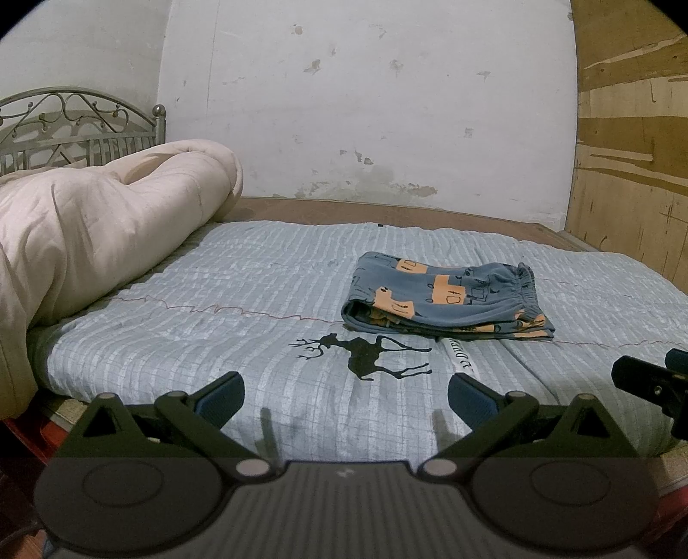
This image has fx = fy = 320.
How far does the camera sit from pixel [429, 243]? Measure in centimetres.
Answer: 61.9 centimetres
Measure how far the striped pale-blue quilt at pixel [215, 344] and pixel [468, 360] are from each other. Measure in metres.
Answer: 0.207 metres
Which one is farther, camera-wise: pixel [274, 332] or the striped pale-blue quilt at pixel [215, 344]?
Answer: Pixel [274, 332]
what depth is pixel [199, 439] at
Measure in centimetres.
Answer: 6.8 centimetres
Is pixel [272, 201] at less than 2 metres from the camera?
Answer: Yes
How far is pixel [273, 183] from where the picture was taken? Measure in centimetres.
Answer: 150.5 centimetres
